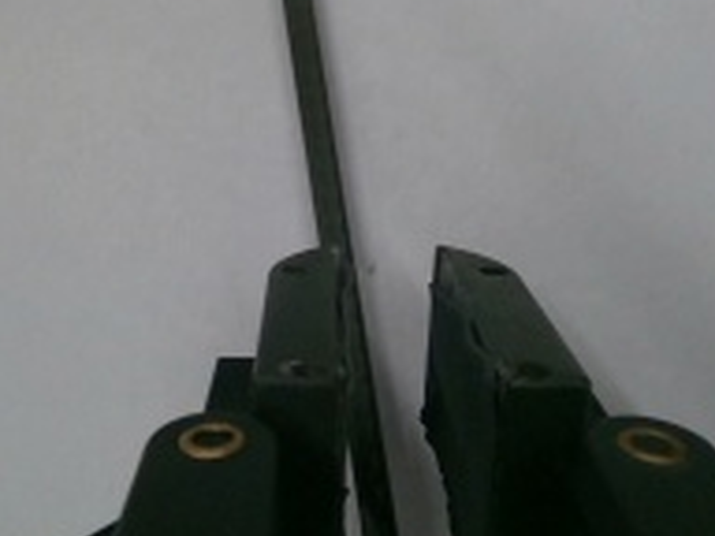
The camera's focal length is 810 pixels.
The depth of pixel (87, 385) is 127 millimetres.
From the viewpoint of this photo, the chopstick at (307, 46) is 148 millimetres away.
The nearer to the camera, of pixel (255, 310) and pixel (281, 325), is pixel (281, 325).
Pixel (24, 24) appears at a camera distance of 154 millimetres.
